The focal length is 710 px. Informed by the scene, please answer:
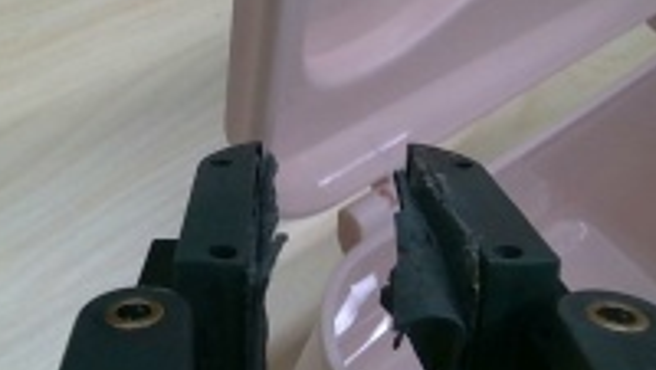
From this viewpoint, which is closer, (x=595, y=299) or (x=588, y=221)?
(x=595, y=299)

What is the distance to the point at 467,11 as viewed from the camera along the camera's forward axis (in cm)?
17.6

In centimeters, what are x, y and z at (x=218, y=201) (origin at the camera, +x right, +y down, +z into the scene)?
(-1.4, 0.2, 8.9)

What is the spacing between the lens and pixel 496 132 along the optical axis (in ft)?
1.240

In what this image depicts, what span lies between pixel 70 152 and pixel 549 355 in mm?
272

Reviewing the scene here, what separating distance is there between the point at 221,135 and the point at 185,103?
26 mm

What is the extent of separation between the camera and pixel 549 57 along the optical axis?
0.209m

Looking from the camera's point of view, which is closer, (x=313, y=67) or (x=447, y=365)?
(x=447, y=365)

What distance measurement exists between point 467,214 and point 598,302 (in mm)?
19

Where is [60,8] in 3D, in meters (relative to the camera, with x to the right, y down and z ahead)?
(-0.138, -0.091, 0.356)

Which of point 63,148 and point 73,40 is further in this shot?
point 73,40

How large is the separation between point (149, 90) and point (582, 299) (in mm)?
292

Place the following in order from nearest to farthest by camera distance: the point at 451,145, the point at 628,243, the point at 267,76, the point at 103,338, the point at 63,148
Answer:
the point at 103,338, the point at 267,76, the point at 63,148, the point at 628,243, the point at 451,145

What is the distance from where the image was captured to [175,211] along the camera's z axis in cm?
30.3

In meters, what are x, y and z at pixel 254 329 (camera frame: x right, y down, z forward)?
(-0.008, 0.016, 0.078)

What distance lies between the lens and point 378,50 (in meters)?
0.165

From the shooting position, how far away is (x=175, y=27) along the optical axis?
0.367 metres

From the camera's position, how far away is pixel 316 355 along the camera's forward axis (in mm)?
156

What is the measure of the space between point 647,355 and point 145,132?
283 mm

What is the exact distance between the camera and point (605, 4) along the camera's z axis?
222 mm

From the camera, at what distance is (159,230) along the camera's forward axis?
29.5cm

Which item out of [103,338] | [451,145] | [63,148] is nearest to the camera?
[103,338]

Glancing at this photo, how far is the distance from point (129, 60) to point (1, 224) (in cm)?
10.8
